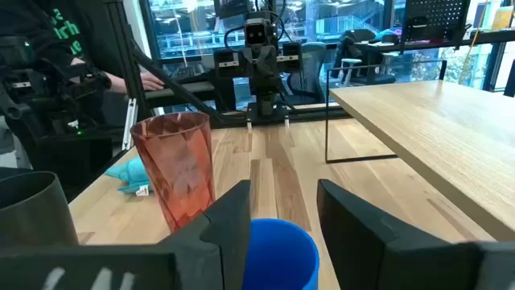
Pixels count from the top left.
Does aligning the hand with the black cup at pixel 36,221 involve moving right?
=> No.
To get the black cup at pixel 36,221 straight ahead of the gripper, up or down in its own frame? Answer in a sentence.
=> In the gripper frame, the vertical direction toward the black cup at pixel 36,221 is down.
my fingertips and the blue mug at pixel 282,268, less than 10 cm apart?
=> No.
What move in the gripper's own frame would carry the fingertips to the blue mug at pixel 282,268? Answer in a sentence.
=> Measured from the fingertips in the end effector's frame, the blue mug at pixel 282,268 lies 0.7 cm to the right, 13.5 cm down and 9.0 cm forward.
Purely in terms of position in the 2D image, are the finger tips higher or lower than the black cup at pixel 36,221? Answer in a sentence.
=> The finger tips are higher in the 2D image.
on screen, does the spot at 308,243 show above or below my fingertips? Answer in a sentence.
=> The spot at 308,243 appears below the fingertips in the shot.
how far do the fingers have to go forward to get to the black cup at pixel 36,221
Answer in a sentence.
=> The forward distance from the fingertips along the tool axis to the black cup at pixel 36,221 is 9.6 cm.
